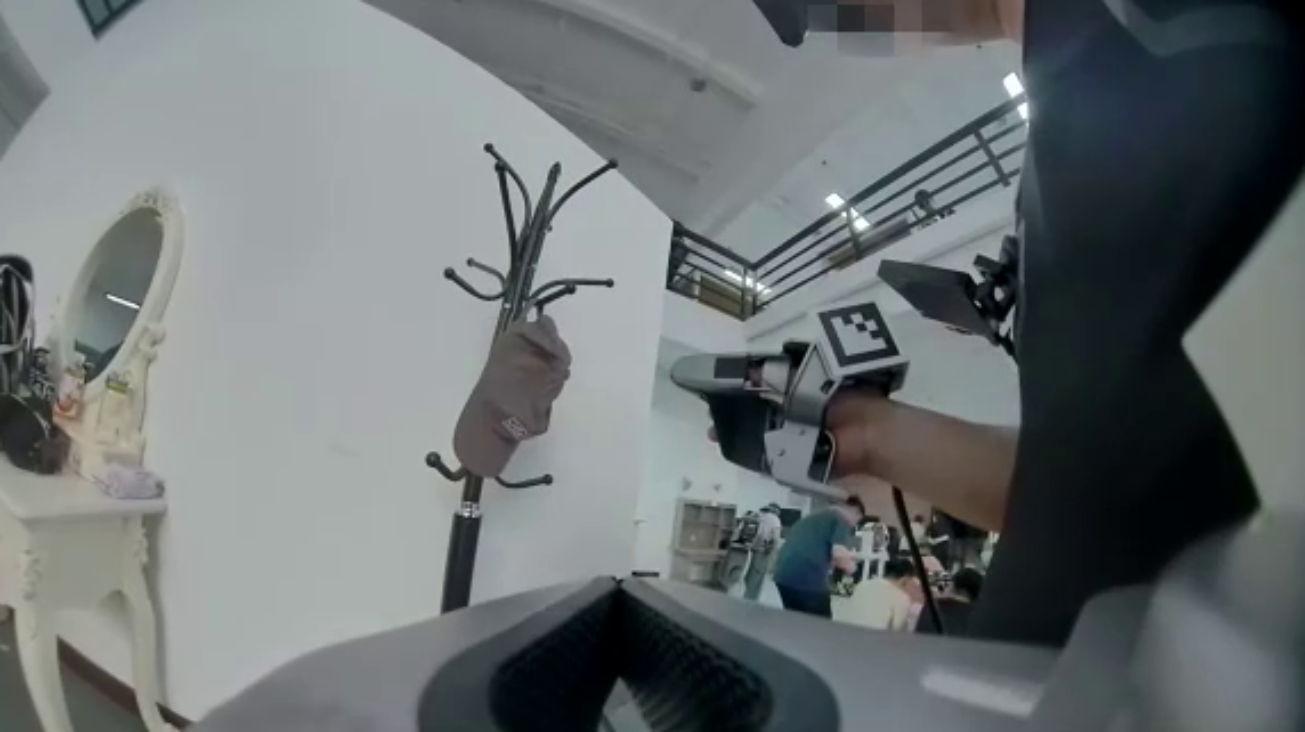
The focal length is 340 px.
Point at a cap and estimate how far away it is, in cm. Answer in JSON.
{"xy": [525, 370], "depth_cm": 51.4}
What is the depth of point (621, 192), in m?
1.167
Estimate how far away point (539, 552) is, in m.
0.813
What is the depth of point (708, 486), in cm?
431.4
